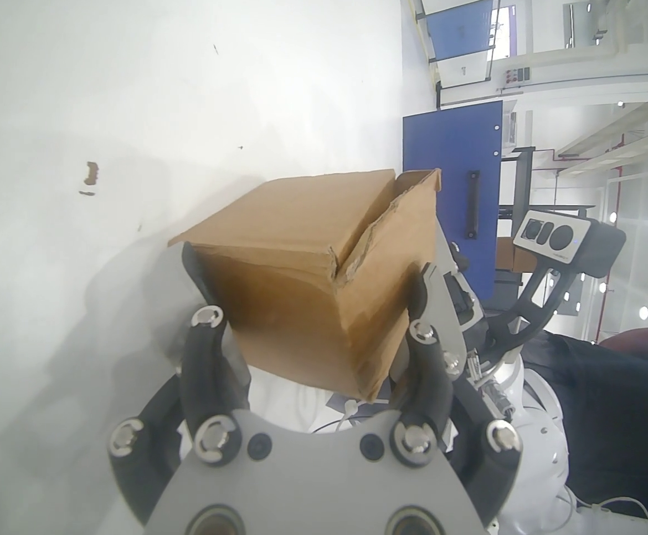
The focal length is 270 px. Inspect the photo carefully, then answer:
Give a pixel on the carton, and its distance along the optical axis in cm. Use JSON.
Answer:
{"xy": [285, 231], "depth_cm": 9.6}

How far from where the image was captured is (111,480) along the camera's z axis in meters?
0.095

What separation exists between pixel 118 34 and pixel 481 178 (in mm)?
596

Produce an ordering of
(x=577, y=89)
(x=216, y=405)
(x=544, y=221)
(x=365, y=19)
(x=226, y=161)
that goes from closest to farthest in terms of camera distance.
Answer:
(x=216, y=405)
(x=226, y=161)
(x=544, y=221)
(x=365, y=19)
(x=577, y=89)

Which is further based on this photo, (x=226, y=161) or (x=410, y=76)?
(x=410, y=76)

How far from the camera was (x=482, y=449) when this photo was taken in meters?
0.067

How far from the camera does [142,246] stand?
10.4 centimetres

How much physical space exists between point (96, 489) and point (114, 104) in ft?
0.472

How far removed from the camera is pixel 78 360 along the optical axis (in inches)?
3.38

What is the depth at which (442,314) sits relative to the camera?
10.5 centimetres

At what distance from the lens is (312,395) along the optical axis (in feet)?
0.795

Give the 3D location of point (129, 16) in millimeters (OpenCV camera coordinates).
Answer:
(-77, -99, 92)

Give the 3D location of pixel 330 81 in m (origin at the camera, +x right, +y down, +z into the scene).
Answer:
(0.006, -0.177, 0.244)

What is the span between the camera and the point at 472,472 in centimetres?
6.6

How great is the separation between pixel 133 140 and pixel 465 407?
0.150 meters

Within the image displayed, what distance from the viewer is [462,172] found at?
0.528m

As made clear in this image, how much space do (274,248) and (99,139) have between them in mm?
75

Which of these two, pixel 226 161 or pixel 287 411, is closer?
pixel 226 161
